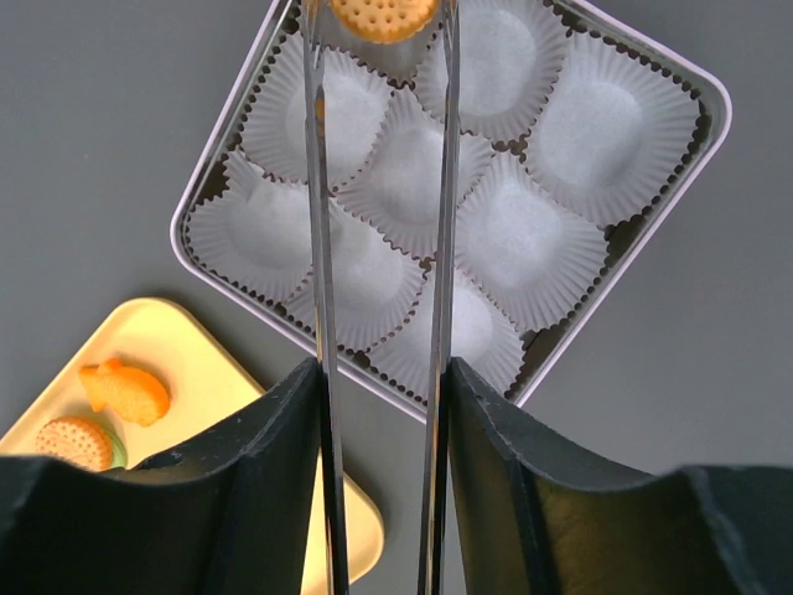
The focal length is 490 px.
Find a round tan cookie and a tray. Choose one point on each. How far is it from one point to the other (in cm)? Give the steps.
Round tan cookie: at (72, 439), depth ≈ 30.1 cm
Tray: at (196, 368), depth ≈ 29.6 cm
Offset in the image plane ≈ 9.3 cm
Depth offset = 30.1 - 29.6 = 0.5 cm
Total distance = √(offset in the image plane² + depth offset²) = √(9.3² + 0.5²) = 9.3 cm
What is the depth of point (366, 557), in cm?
30.6
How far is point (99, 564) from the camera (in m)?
0.04
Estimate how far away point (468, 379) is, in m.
0.12
